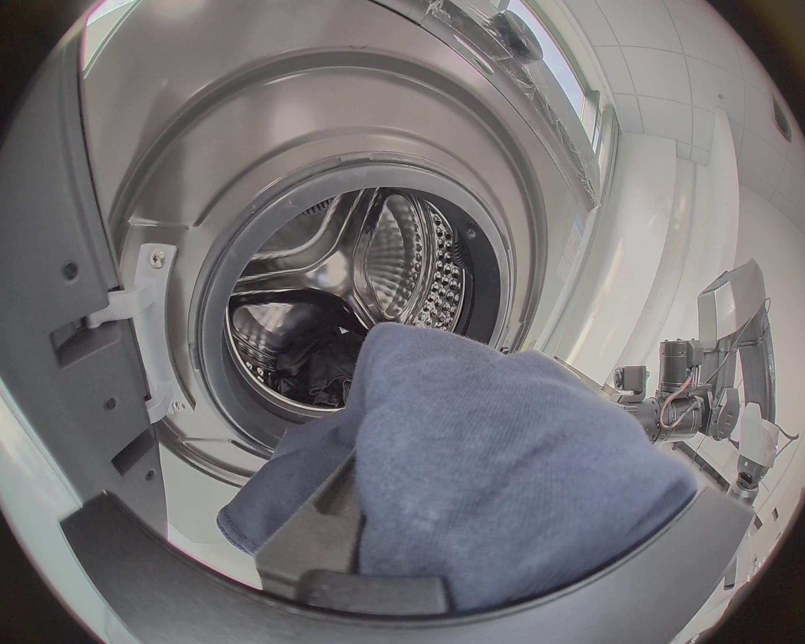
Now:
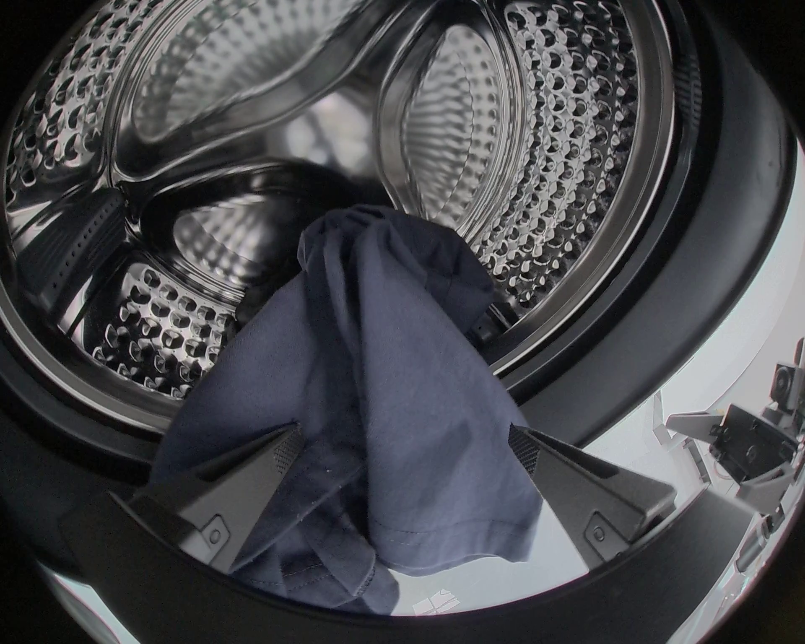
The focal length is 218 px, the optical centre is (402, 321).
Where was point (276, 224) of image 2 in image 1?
[295, 317]
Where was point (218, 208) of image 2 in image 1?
[260, 306]
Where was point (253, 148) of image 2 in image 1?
[287, 279]
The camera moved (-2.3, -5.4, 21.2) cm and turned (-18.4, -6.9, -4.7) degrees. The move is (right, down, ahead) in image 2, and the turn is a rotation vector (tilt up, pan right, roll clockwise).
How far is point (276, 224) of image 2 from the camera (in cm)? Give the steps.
Match in image 1: (295, 317)
Lens distortion: too large to triangulate
Estimated depth ≈ 21.4 cm
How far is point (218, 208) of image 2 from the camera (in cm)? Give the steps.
Match in image 1: (260, 306)
Lens distortion: too large to triangulate
Estimated depth ≈ 17.4 cm
